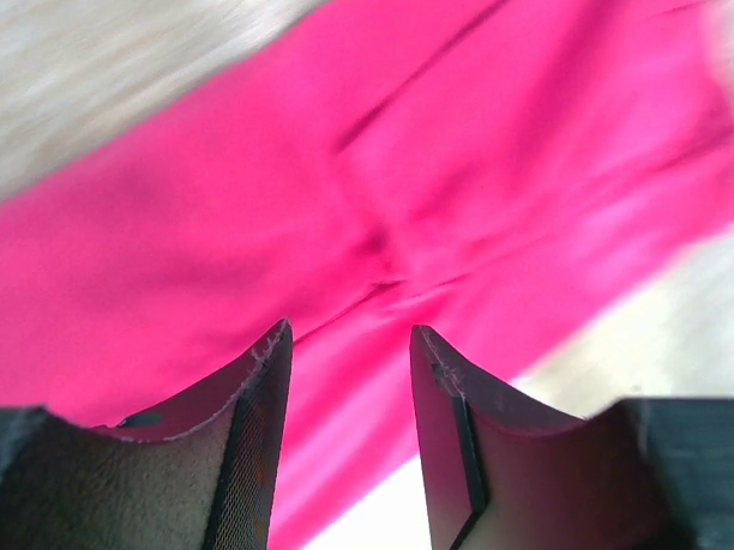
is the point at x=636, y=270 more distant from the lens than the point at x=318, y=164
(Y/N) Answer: Y
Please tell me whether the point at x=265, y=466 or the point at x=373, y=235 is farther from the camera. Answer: the point at x=373, y=235
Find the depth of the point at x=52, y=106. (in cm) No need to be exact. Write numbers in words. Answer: fifteen centimetres
